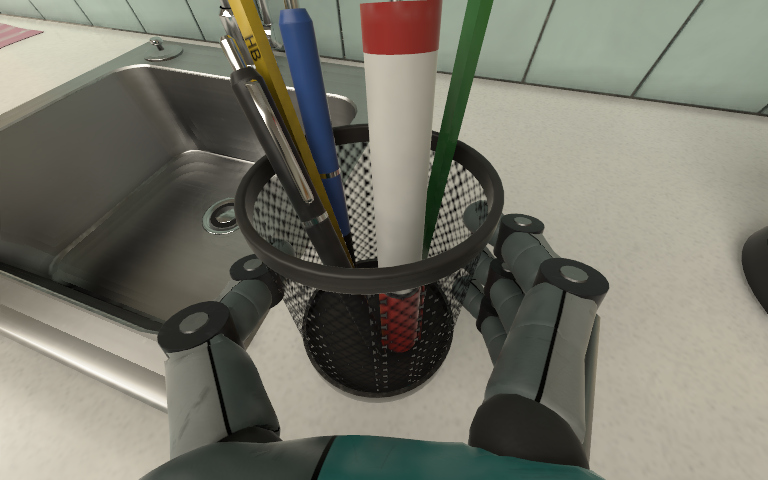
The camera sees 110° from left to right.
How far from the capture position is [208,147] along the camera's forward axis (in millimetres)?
600

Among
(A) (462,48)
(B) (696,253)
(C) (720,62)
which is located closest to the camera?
(A) (462,48)

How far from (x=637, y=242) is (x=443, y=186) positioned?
26.2 cm

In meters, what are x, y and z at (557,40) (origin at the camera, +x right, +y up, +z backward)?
(0.235, 0.271, -0.366)

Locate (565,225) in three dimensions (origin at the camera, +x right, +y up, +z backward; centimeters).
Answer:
(17.9, 1.4, -26.6)

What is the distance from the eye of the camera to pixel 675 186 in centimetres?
29.3

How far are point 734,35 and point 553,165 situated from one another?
25.6cm

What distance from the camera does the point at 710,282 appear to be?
9.00 inches

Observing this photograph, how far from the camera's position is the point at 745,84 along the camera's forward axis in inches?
13.43

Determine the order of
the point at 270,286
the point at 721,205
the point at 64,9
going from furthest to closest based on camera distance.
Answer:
the point at 64,9 → the point at 721,205 → the point at 270,286

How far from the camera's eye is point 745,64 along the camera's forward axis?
32.8 cm

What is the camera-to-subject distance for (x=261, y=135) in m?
0.09

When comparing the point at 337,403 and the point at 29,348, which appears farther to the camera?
the point at 29,348

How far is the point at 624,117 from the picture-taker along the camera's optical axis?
36.9 centimetres

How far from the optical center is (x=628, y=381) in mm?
188

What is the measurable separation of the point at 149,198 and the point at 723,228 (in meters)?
0.84

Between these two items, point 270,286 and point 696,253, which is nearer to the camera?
point 270,286

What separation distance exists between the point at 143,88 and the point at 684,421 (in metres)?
0.83

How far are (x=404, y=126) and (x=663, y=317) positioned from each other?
0.28 m

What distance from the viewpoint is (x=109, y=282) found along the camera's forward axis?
1.406 feet

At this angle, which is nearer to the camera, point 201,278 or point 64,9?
point 201,278

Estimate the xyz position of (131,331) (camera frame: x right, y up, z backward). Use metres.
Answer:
(-0.198, -0.072, -0.211)

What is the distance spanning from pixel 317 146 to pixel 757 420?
0.31m
